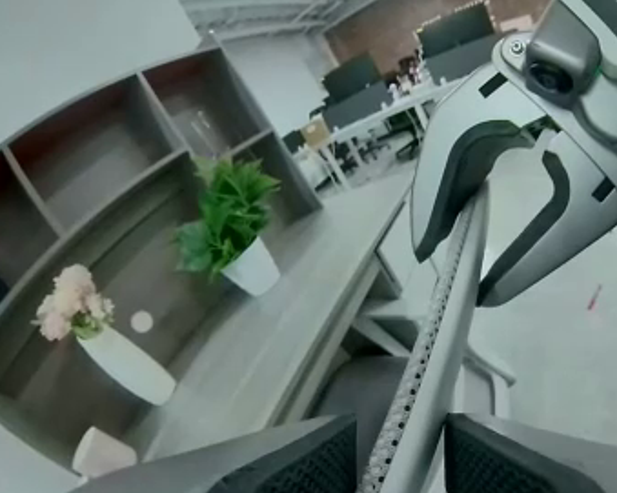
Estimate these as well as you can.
1. Would you say the backrest seen at x=445, y=322 is behind the spot at pixel x=404, y=55, depth-wise, from the camera's view?
1: Yes
2: No
2
2. Depth reading at the spot at pixel x=394, y=222?
1: 5.4 inches
2: 2.6 inches
3: 23.9 inches
4: 11.4 inches
3
3. depth of the spot at pixel x=381, y=277
1: 22.8 inches
2: 36.9 inches
3: 14.1 inches
4: 59.7 inches
1
